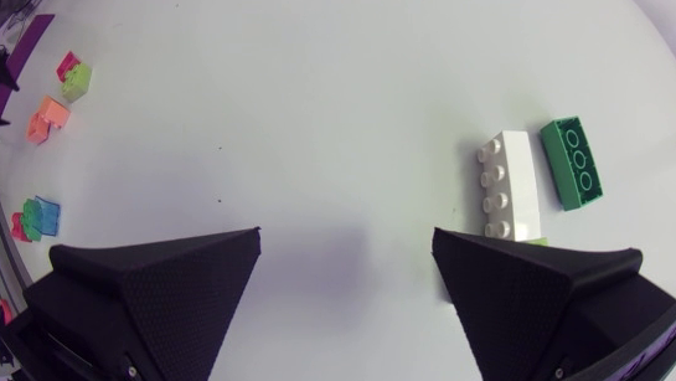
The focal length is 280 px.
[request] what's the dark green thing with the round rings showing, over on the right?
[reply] It's a toy building brick with its hollow underside showing.
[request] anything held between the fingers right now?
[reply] No, nothing between them
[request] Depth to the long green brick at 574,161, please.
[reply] The distance between the lens and the long green brick at 574,161 is 14.2 cm.
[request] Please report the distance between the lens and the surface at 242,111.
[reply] The z-distance from the camera to the surface at 242,111 is 17.9 cm.
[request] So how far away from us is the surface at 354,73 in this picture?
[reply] The distance from the camera to the surface at 354,73 is 18.1 cm.
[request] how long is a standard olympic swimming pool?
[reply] An Olympic swimming pool is 50 meters long.
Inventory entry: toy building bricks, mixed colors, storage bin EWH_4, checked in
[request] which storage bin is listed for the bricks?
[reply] EWH_4
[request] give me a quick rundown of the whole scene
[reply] Toy building bricks are scattered on a pale, smooth work surface, with small colorful ones along the left and larger ones on the right. Two black gripper fingers reach in from the bottom corners. The middle of the surface is mostly clear.
